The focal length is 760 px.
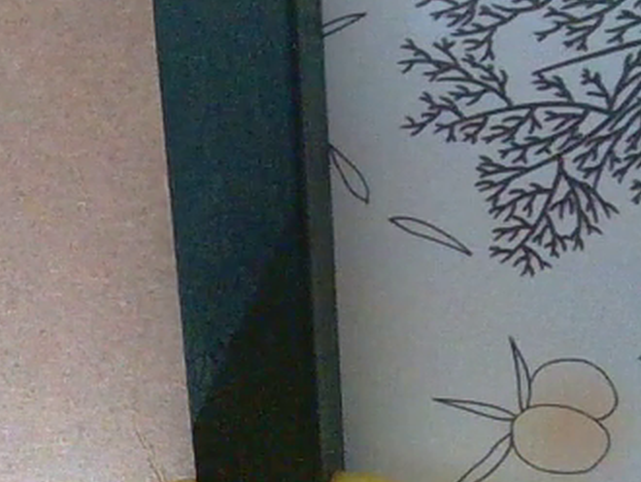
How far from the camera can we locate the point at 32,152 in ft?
0.323

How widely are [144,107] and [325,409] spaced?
0.043 metres

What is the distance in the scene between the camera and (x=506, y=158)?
87mm

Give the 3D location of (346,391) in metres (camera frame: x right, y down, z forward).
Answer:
(0.003, 0.019, 0.097)

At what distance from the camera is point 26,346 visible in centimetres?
10.5

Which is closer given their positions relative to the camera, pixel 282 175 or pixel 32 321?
pixel 282 175

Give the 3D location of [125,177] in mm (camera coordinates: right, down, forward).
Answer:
(-25, -8, 97)

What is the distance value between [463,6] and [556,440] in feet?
0.170

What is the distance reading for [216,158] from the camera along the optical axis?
0.280 feet

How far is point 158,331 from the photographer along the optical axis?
10.1 centimetres

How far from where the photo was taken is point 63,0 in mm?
93

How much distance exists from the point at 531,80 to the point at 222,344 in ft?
0.151

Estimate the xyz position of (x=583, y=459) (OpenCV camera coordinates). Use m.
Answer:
(0.031, 0.026, 0.093)

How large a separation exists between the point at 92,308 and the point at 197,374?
0.021 m

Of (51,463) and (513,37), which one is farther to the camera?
(51,463)

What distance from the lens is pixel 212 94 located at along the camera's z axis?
0.084 meters

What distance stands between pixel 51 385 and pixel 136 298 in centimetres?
2.0

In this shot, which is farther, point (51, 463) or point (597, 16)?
point (51, 463)

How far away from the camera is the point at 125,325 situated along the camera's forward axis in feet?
0.332

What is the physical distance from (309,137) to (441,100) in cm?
1.6

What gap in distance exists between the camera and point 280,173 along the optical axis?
8.4 cm
